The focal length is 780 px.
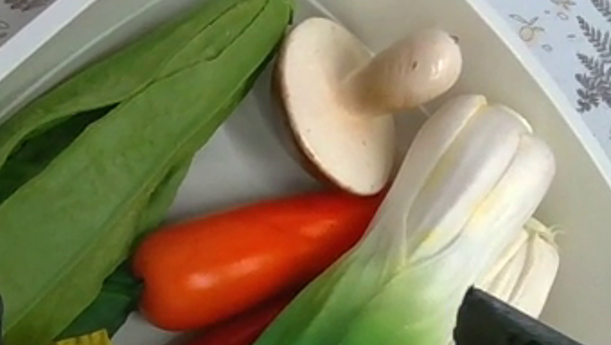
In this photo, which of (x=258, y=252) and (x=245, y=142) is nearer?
(x=258, y=252)

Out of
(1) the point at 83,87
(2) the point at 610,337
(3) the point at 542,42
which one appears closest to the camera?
(1) the point at 83,87

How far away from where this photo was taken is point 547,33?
439 millimetres

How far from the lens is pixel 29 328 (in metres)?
0.27

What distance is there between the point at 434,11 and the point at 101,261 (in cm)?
17.2

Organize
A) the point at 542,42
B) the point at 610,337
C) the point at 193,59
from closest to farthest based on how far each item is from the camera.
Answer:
the point at 193,59
the point at 610,337
the point at 542,42

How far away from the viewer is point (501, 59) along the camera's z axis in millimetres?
333

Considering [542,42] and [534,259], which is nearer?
[534,259]

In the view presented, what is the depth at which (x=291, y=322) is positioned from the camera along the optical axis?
0.971ft

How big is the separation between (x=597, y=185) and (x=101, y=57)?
0.22 metres

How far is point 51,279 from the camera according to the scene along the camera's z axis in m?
0.27

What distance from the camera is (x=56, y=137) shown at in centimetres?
28.2

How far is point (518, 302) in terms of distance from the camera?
13.96 inches

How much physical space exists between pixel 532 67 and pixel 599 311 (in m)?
0.12

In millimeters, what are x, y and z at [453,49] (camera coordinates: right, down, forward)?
(58, -49, 318)

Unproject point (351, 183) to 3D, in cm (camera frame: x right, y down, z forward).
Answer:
(1.8, 0.5, 33.2)

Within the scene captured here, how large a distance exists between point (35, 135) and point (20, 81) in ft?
0.07

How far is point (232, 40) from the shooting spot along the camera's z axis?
1.060 feet

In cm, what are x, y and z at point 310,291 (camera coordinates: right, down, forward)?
(0.1, 4.8, 30.8)

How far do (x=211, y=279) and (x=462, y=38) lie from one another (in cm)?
14.6

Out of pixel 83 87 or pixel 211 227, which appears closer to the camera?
pixel 83 87

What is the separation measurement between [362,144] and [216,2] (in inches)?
3.43

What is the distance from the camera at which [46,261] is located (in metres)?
0.26
